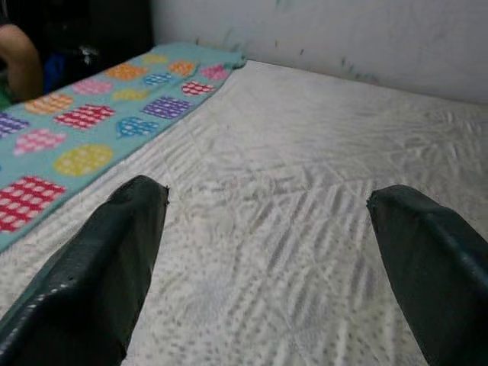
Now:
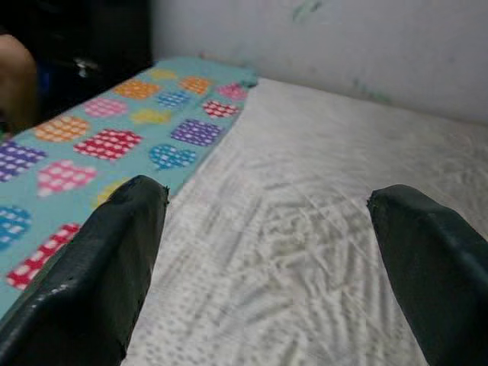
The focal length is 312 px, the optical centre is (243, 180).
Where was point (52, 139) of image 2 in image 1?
[39, 112]
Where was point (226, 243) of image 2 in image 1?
hidden
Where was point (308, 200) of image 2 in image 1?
[248, 165]
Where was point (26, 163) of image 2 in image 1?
[11, 130]
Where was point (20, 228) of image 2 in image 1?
out of view
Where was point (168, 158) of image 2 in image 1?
[131, 128]
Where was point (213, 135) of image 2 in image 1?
[182, 110]
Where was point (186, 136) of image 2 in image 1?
[155, 111]
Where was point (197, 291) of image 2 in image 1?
hidden
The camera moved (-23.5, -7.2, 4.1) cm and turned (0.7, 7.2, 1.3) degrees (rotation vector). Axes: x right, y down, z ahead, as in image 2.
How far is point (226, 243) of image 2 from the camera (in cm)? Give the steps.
Same point in image 1: hidden, so can't triangulate
Depth by eye ~ 59.0 cm
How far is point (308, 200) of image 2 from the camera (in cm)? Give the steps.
Same point in image 1: (248, 165)
Lens distortion: small
Corrected for the turn = (248, 165) rotated by (-0.7, -7.2, -1.3) degrees = (208, 169)
Disparity in x = 208 - 308 = -100 px
Pixels from centre = 208 - 243 = -35 px
Depth = (focal length * move right - pixels from centre * move ahead) / disparity = (312 * (-23.5) - (-35) * 4.1) / (-100) = (-7332 - (-143.5)) / (-100) = -7188.5 / (-100) = 71.9 cm
